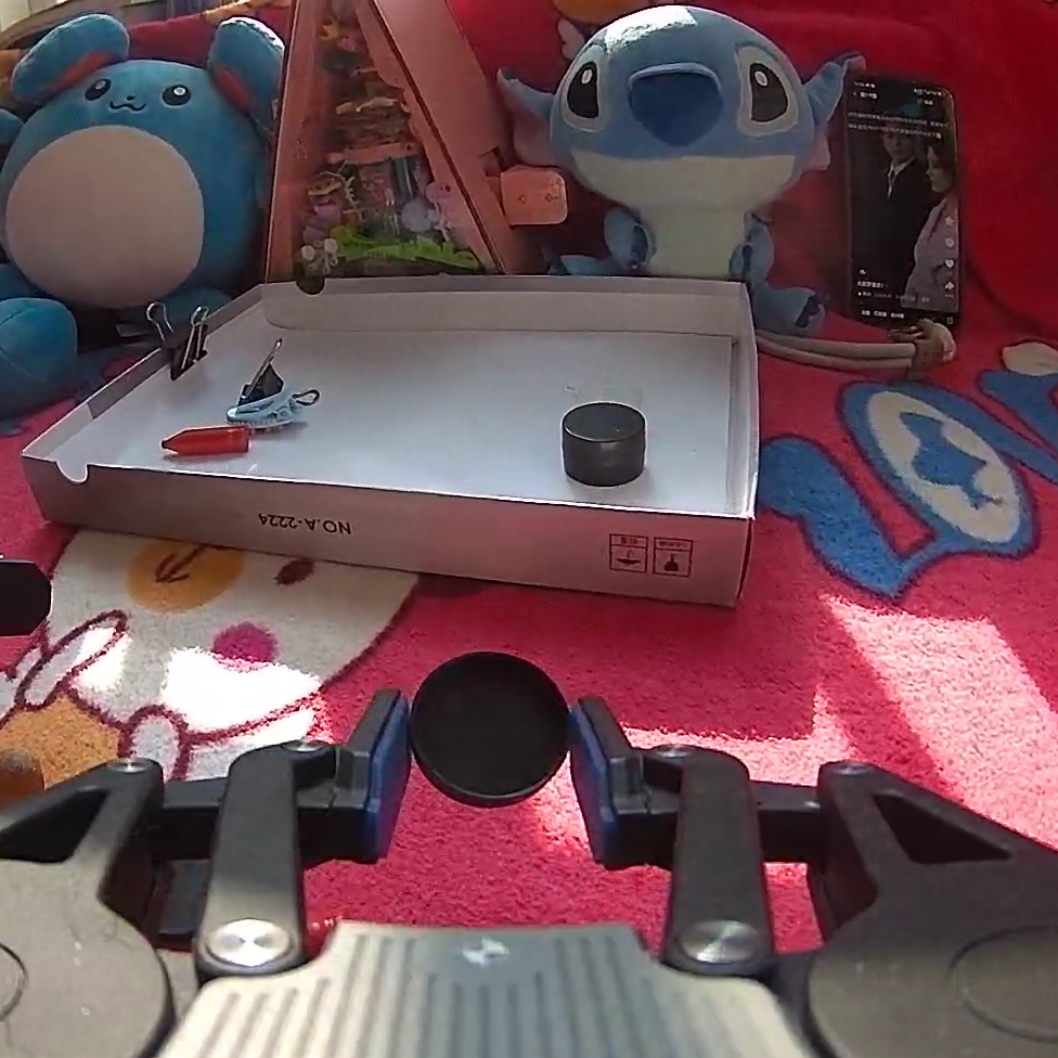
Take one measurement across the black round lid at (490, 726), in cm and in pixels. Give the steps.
True size ≈ 2.9 cm
Edges: (490, 652), (490, 808)
Size in the image = 808 − 652 = 156 px
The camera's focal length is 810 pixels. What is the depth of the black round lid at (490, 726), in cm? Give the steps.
Depth = focal length × true size / size in the image = 810 × 2.9 / 156 = 15.1 cm
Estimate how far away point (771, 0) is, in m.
0.42
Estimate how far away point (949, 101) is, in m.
0.40
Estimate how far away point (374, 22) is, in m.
0.38
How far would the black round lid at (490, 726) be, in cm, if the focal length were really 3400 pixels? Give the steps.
Depth = focal length × true size / size in the image = 3400 × 2.9 / 156 = 63.2 cm
